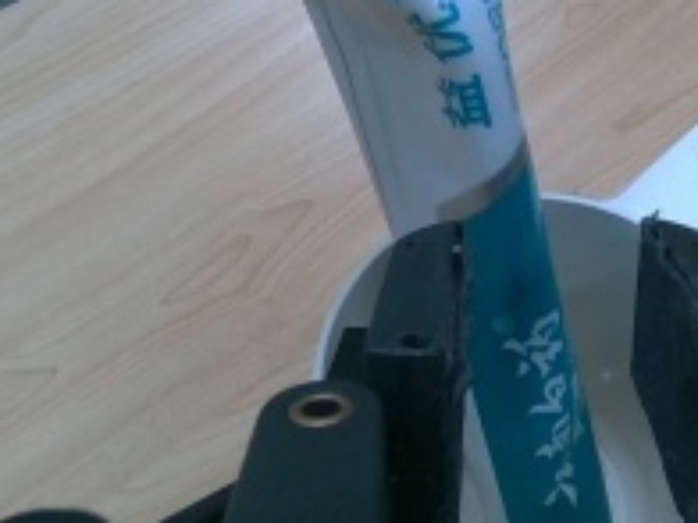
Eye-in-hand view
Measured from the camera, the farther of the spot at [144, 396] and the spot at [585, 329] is the spot at [144, 396].
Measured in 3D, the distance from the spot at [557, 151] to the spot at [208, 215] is 13.0 cm.
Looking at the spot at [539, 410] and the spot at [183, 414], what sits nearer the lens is the spot at [539, 410].
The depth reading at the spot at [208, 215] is 29.0 cm.
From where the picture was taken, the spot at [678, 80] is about 29.2 cm away.
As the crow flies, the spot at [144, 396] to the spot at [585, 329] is 14.2 cm.
